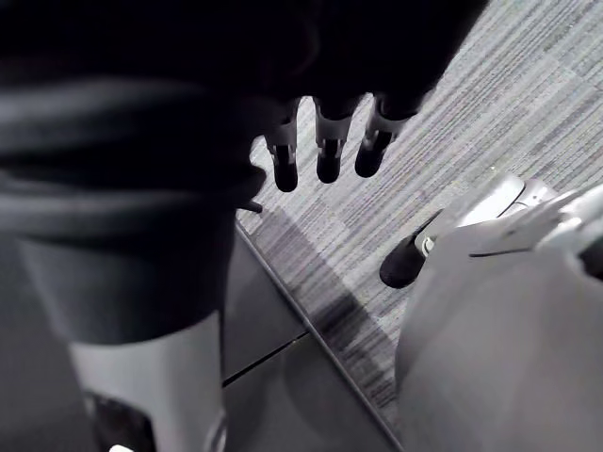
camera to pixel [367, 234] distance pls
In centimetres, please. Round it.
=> 59 cm, roughly.
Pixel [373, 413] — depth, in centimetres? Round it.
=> It's 33 cm away.
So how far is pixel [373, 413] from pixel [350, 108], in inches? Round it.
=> I'd say 14 in.
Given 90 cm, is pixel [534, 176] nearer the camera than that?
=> yep
